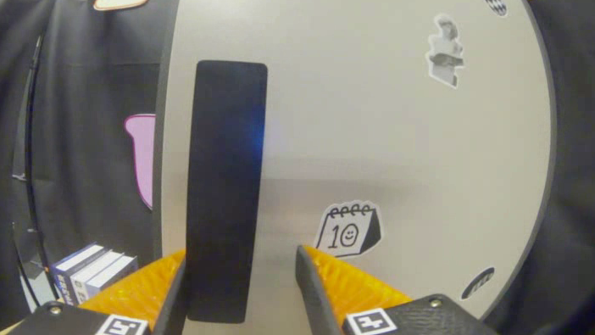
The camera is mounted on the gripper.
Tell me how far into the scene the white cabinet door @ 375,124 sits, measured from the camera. Roughly 158 mm.
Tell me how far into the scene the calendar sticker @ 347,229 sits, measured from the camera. Roughly 163 mm.
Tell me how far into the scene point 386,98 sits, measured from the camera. Roughly 158 mm.
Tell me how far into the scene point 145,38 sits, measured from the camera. Roughly 543 mm.
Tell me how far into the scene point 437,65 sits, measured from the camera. Roughly 166 mm.
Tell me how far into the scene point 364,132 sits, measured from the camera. Roughly 157 mm.
